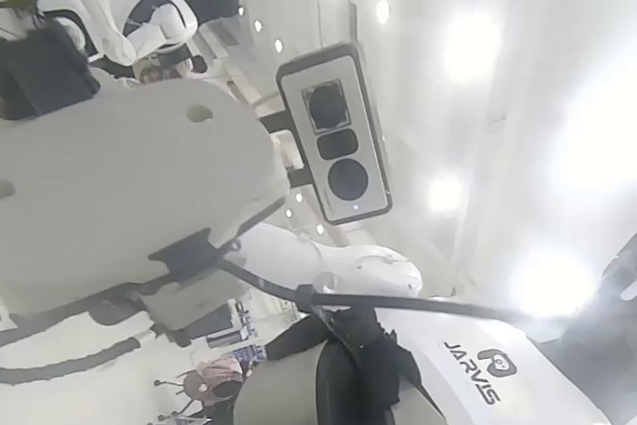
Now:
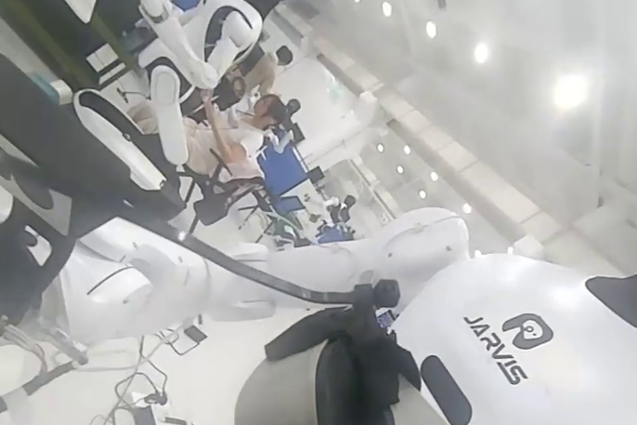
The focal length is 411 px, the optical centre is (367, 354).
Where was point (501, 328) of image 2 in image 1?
[477, 357]
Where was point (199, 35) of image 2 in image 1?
[123, 8]
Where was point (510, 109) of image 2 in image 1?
[397, 193]
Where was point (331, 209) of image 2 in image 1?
hidden
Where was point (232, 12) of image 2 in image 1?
[168, 4]
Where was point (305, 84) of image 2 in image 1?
hidden
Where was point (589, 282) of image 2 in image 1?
[526, 337]
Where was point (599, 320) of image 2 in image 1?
[543, 366]
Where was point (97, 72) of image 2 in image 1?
out of view
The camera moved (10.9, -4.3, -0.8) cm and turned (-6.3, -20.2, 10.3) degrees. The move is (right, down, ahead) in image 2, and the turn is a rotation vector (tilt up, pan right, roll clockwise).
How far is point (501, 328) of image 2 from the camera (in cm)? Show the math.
Same point in image 1: (477, 357)
Lens distortion: small
Without the rotation = (477, 357) rotated by (6.3, 20.2, -10.3) degrees = (652, 269)
Shift in x = 652 - 501 = 151 px
Pixels from centre = 652 - 367 = 285 px
Depth = (focal length * move right - pixels from centre * move ahead) / shift = (411 * 10.9 - 285 * (-0.8)) / 151 = (4479.9 - (-228)) / 151 = 4707.9 / 151 = 31.2 cm
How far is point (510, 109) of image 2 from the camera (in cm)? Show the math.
Same point in image 1: (397, 193)
Lens distortion: small
Without the rotation = (397, 193) rotated by (6.3, 20.2, -10.3) degrees = (519, 104)
Shift in x = 519 - 510 = 9 px, too small to triangulate
Depth ≈ 496.0 cm
